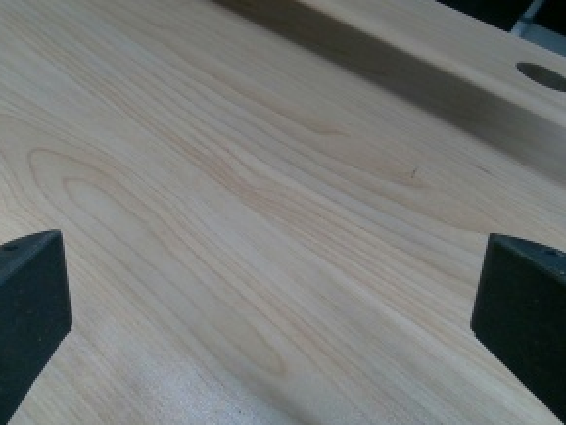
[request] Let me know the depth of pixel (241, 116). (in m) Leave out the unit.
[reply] 0.282
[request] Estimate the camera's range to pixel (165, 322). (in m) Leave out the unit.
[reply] 0.169
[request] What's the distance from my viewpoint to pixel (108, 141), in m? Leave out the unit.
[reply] 0.232
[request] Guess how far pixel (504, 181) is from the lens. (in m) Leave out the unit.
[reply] 0.317
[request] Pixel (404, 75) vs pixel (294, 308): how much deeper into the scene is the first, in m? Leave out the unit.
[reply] 0.211
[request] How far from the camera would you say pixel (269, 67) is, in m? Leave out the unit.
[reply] 0.343
